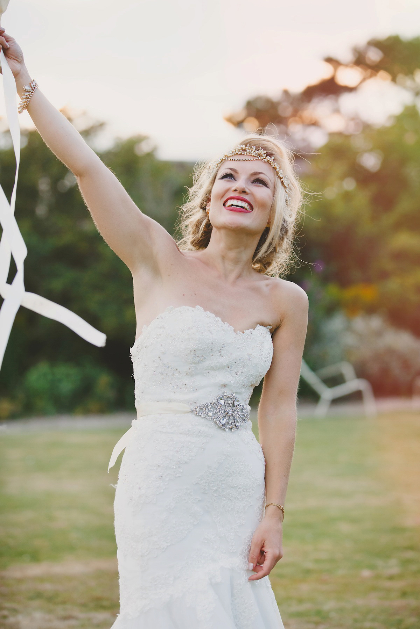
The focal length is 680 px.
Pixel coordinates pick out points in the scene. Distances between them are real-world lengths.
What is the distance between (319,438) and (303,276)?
543 centimetres

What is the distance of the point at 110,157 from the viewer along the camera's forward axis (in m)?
14.2

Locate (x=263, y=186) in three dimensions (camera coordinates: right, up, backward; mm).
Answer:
(197, 470, -2502)

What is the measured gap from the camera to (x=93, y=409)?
13141 millimetres

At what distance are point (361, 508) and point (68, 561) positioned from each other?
325 cm

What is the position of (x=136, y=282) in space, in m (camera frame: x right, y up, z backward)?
(-0.25, 0.11, -2.30)

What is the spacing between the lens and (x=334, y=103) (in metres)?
27.1

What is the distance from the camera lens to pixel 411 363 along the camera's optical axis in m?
15.8

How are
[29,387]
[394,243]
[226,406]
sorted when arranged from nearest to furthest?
[226,406], [29,387], [394,243]

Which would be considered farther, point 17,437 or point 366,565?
point 17,437

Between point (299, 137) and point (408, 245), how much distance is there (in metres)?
8.85

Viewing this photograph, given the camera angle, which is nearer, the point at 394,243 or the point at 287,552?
the point at 287,552

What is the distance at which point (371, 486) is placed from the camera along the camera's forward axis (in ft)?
26.7

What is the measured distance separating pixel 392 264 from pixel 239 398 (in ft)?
56.3

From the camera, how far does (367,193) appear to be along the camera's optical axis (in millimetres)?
19672

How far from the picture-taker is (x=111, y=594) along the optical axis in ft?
15.7

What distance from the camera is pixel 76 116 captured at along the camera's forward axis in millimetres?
13680

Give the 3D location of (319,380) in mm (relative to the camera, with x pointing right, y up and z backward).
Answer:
(2411, -1442, -14969)

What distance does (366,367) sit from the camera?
51.2 feet

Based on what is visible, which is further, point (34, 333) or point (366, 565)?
point (34, 333)

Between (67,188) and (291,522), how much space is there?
9.54m

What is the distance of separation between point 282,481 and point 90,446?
321 inches

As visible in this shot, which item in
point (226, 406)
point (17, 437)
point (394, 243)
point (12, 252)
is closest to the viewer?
point (12, 252)
